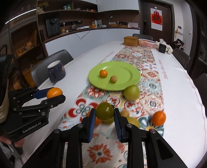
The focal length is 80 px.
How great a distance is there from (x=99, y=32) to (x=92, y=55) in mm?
1361

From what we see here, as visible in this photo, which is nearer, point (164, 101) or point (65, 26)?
point (164, 101)

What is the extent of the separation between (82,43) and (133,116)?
139.0 centimetres

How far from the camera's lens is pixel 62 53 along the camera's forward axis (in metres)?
0.530

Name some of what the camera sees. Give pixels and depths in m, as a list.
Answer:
- small green fruit [105,113]: 0.107 m
- orange [54,92]: 0.133 m

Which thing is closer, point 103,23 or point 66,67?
point 66,67

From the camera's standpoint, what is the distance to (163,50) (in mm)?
595

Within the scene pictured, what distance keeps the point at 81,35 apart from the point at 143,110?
1411 mm

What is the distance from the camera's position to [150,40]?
957 mm

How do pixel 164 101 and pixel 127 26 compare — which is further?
pixel 127 26

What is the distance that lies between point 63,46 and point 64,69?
804 mm

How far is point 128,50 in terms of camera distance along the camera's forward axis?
614 mm

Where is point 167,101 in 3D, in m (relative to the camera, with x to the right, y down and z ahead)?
(0.219, 0.043, 0.215)

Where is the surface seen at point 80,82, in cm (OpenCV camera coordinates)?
(-10.5, -2.9, 33.3)

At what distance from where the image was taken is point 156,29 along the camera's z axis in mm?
1364

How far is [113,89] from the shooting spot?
0.253 meters

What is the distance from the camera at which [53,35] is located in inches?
36.72

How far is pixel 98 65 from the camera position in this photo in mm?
390
